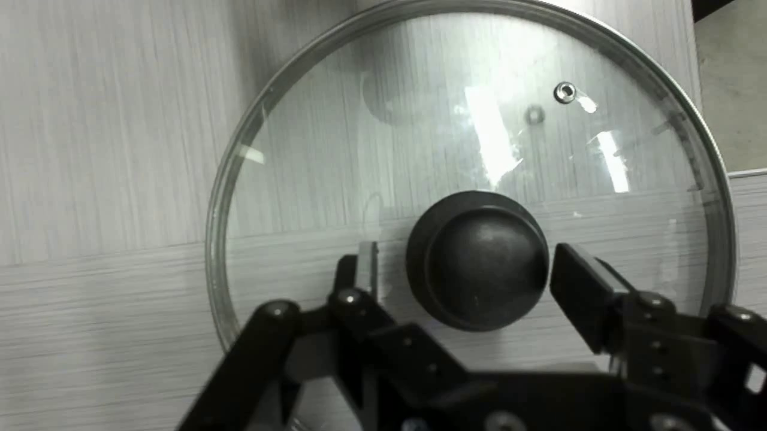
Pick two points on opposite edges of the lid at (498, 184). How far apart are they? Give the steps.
Real size ≈ 24.5 cm
Edges: (216, 184), (727, 184)
Apparent size = 727 − 216 = 511 px
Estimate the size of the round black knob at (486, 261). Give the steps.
Real size ≈ 5.5 cm
Edges: (406, 254), (548, 267)
Apparent size = √((548 − 406)² + (267 − 254)²) = 143 px
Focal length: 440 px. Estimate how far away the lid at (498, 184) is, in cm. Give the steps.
Distance from the camera = focal length × real size ÷ apparent size = 440 × 24.5 ÷ 511 = 21.1 cm
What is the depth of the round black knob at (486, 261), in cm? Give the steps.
Distance from the camera = focal length × real size ÷ apparent size = 440 × 5.5 ÷ 143 = 16.9 cm
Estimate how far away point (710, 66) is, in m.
1.148
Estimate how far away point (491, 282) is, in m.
0.165
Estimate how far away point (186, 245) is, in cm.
22.6
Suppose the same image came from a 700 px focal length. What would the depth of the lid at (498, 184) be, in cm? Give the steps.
Distance from the camera = focal length × real size ÷ apparent size = 700 × 24.5 ÷ 511 = 33.6 cm
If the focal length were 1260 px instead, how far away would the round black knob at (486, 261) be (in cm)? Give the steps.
Distance from the camera = focal length × real size ÷ apparent size = 1260 × 5.5 ÷ 143 = 48.5 cm
